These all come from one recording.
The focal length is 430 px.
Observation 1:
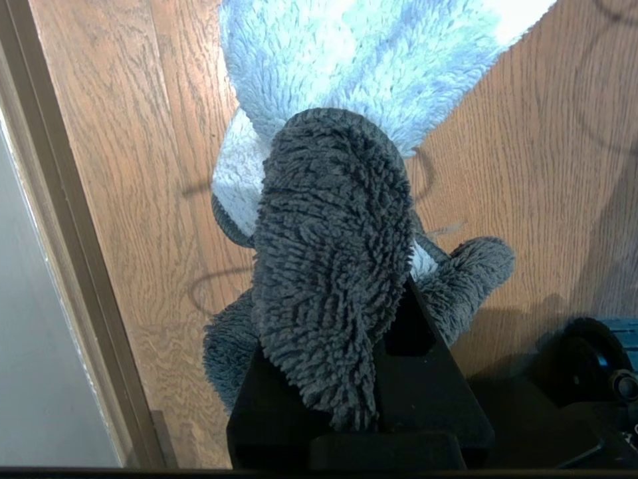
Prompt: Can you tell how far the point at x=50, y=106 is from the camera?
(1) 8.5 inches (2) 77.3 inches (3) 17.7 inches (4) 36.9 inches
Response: 3

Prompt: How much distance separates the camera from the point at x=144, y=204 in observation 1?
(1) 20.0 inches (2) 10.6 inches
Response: 1

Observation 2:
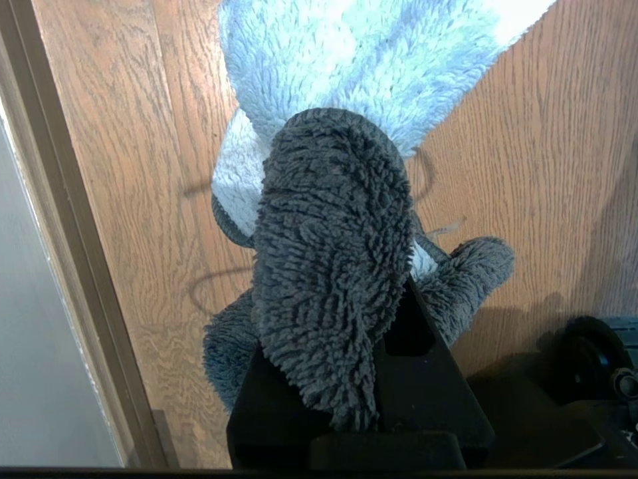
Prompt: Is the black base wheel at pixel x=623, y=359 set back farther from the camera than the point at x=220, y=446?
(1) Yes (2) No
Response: 2

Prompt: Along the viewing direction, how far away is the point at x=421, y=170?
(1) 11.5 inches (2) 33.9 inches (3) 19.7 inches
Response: 3

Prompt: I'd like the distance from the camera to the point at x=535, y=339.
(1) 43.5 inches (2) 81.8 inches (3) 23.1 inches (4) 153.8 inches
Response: 3

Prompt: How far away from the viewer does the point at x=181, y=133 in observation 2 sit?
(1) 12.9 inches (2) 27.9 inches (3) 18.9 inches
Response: 3

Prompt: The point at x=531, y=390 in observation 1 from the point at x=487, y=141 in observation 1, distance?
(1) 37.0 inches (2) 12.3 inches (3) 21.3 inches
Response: 2

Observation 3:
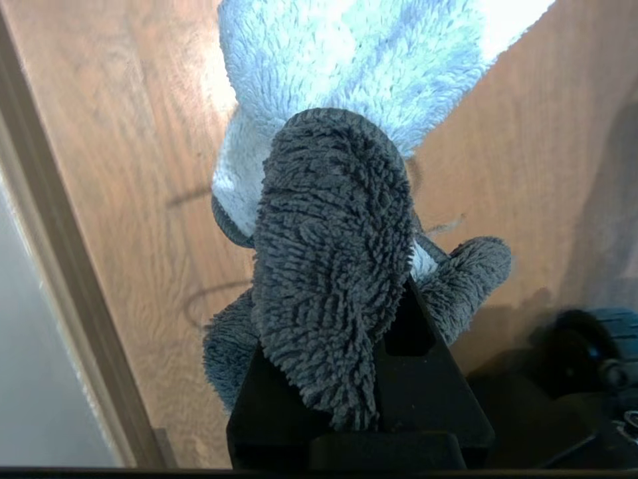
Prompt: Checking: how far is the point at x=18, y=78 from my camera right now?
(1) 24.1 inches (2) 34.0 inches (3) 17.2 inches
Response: 3

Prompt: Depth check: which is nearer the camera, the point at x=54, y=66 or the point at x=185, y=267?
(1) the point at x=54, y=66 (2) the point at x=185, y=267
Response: 1

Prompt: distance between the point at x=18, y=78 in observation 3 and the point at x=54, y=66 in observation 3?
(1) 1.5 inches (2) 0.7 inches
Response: 1

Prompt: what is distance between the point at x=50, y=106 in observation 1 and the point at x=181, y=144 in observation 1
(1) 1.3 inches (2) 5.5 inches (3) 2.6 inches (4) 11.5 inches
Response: 2

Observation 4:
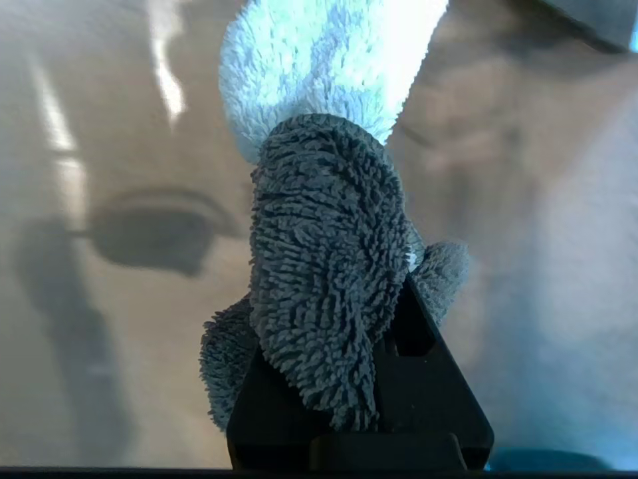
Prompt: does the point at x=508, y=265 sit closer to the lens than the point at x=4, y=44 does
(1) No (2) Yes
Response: 1

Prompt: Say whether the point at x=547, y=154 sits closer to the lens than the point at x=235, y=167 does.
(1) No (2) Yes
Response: 1

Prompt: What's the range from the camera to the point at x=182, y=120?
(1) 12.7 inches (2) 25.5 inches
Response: 1

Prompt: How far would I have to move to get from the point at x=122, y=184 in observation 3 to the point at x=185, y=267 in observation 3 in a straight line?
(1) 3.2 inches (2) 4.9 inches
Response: 2

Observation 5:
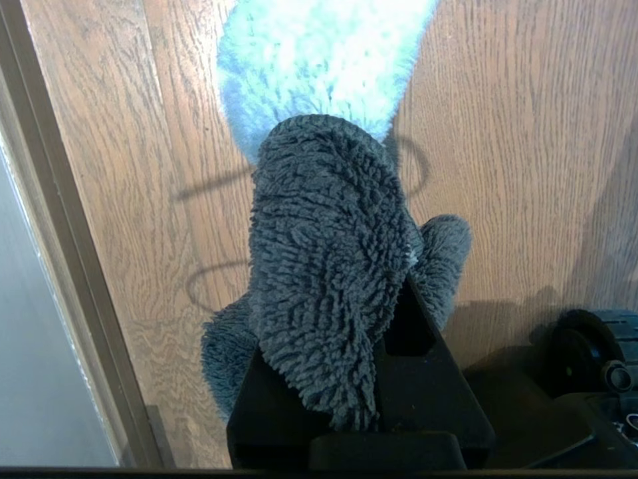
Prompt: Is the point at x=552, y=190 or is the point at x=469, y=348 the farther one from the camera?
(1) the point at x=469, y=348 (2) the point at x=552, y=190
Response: 1

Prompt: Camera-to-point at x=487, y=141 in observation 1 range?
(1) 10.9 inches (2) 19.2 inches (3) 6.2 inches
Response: 2

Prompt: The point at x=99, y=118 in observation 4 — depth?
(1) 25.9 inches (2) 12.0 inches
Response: 2

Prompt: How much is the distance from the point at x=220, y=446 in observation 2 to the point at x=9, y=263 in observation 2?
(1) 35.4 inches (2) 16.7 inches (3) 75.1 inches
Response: 2

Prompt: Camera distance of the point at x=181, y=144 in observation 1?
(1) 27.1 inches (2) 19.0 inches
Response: 2

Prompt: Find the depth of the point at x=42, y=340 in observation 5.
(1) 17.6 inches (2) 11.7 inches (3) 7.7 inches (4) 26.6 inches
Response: 1

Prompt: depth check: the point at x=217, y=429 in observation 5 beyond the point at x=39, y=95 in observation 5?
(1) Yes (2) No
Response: 1

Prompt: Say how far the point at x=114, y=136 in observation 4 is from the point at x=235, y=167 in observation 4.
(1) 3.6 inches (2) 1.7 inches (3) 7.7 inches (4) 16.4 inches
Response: 1

